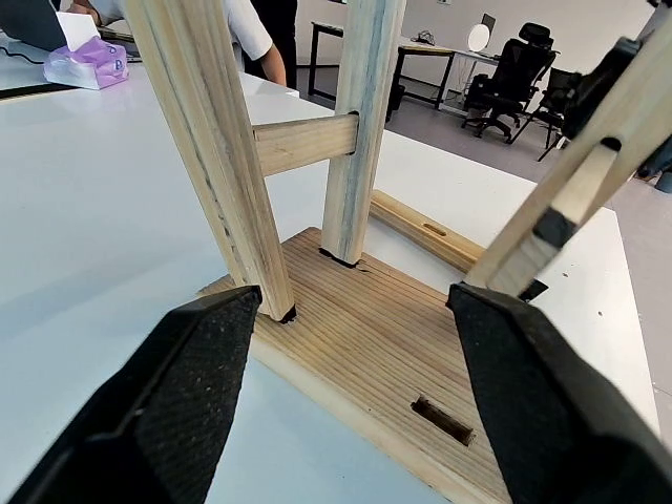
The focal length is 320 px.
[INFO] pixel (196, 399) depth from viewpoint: 6.4 centimeters
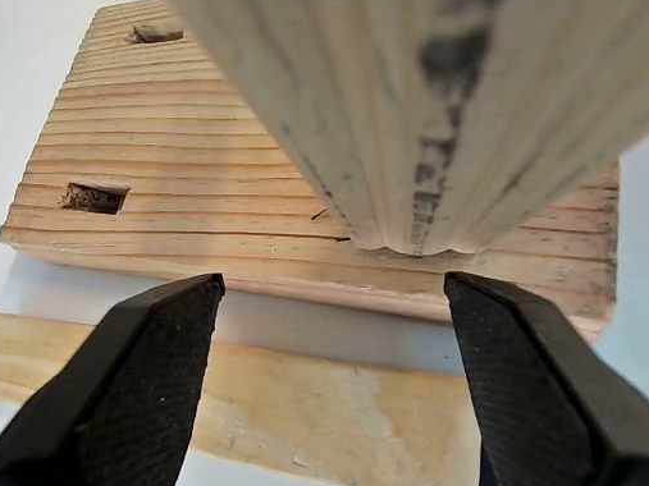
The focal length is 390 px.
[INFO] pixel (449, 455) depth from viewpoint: 10.5 centimeters
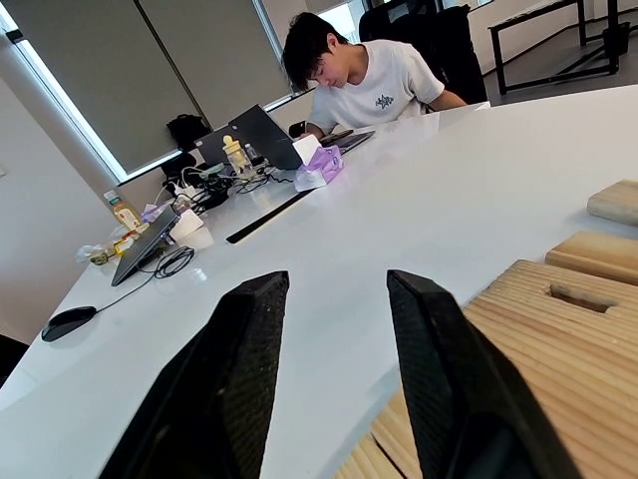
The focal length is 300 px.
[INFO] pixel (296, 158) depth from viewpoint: 87.9 centimeters
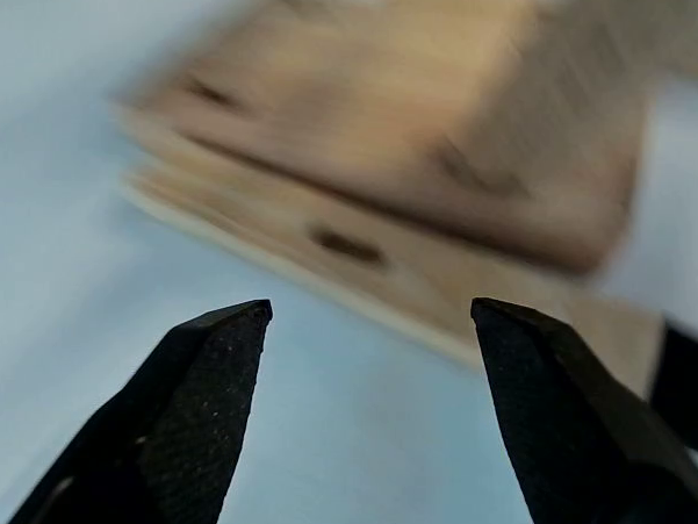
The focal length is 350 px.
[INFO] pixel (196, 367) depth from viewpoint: 6.3 centimeters
